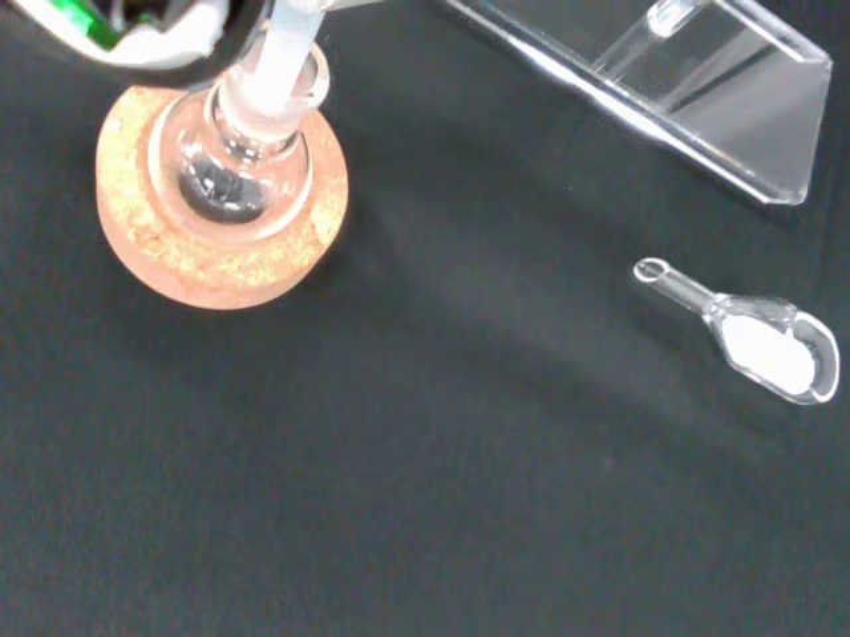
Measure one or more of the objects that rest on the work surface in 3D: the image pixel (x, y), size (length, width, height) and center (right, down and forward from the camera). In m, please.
- glass weighing scoop: [774, 344]; [0.104, 0.033, 0.021]; [0.136, 0.005, 0.351] m

